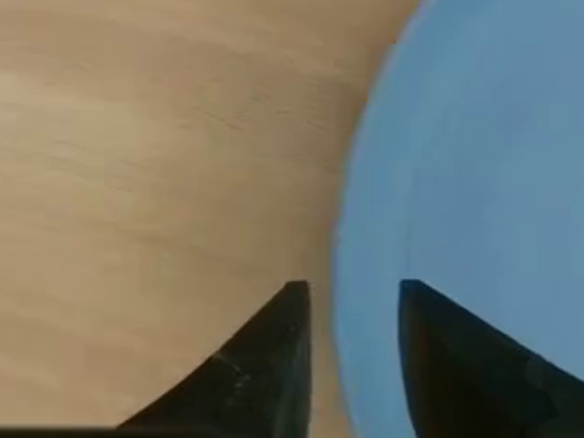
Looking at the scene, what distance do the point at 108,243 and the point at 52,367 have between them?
34 mm

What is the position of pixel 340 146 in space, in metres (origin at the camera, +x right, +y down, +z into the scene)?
(0.013, -0.019, 0.154)

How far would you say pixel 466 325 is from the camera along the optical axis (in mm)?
86

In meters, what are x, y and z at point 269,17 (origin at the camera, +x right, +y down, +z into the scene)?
(-0.006, -0.051, 0.148)

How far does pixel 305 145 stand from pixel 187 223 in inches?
1.42

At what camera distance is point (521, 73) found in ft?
0.494

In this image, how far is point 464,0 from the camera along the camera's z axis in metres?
0.144

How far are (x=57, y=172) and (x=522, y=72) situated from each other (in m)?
0.119

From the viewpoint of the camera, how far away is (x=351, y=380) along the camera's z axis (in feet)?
0.510

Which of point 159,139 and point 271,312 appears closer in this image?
point 271,312

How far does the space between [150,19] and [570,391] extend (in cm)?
12.2

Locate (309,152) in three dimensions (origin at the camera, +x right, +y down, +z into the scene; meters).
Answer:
(0.005, -0.017, 0.153)

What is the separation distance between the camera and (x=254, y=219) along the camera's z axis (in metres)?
0.153

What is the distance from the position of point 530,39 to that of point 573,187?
4.1 cm

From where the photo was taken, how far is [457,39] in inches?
5.77

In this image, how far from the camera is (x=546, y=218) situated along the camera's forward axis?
0.158 metres

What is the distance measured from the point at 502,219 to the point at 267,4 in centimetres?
8.3

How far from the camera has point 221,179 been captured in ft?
0.495

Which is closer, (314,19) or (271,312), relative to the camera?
(271,312)

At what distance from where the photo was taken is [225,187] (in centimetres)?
15.1

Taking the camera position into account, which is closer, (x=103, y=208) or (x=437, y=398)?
(x=437, y=398)
